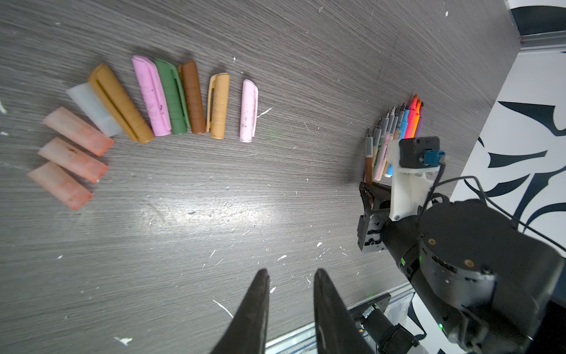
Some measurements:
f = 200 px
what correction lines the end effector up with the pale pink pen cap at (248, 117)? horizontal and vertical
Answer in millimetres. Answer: The move is 41mm left and 41mm up.
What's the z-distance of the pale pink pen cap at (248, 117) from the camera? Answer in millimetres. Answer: Somewhere near 208mm.
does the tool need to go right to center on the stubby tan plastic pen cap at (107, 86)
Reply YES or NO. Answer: NO.
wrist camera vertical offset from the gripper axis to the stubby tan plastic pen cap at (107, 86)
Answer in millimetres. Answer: 74mm up.
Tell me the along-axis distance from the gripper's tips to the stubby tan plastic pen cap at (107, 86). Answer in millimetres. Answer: 94mm along the approach axis.
